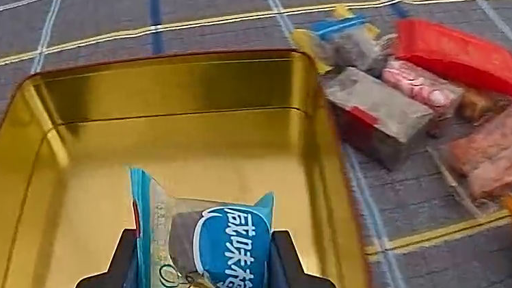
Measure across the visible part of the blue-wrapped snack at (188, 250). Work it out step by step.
True span: about 3.5 cm
Opposite edges: (137, 249), (268, 253)
Span in pixels = sqrt((268 - 137)^2 + (253 - 249)^2) = 131 px
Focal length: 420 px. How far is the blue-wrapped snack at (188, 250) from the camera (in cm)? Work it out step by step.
Distance = focal length * true span / span in pixels = 420 * 3.5 / 131 = 11.2 cm
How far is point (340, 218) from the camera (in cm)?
18.1
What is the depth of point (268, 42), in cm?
31.6
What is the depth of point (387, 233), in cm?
20.3
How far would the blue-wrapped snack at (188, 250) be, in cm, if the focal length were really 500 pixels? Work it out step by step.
Distance = focal length * true span / span in pixels = 500 * 3.5 / 131 = 13.4 cm
